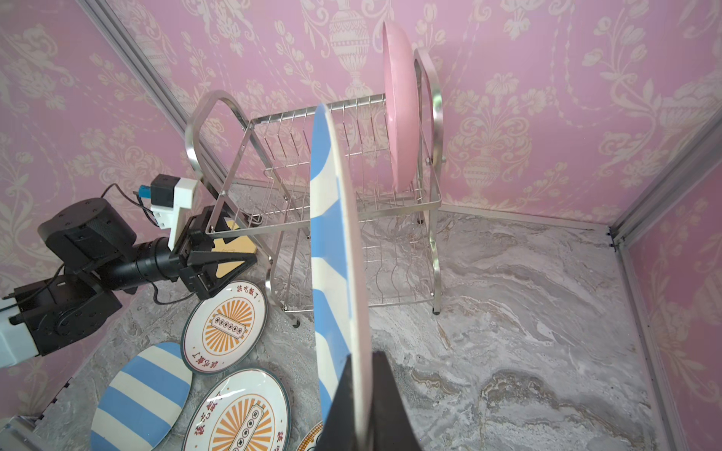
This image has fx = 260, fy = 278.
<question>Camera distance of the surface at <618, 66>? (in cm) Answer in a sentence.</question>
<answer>The estimated depth of the surface at <618, 66> from the camera is 38.3cm.</answer>
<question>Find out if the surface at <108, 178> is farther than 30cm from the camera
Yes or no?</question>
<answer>Yes.</answer>
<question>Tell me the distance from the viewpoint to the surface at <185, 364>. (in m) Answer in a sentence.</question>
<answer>The surface at <185, 364> appears at a camera distance of 0.554m.</answer>
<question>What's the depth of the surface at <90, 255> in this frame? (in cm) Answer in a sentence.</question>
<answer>The estimated depth of the surface at <90, 255> from the camera is 32.6cm.</answer>
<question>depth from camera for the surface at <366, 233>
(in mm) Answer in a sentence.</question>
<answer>The surface at <366, 233> appears at a camera distance of 697mm.</answer>
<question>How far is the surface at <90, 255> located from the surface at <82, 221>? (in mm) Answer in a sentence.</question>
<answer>The segment joining the surface at <90, 255> and the surface at <82, 221> has a length of 44mm.</answer>
